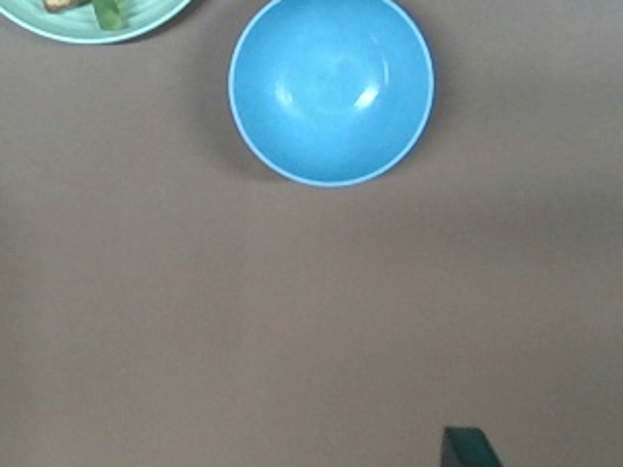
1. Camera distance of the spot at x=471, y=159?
About 0.597 m from the camera.
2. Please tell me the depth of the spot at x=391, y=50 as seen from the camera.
0.540 m from the camera.
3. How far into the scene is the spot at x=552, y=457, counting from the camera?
About 0.668 m.
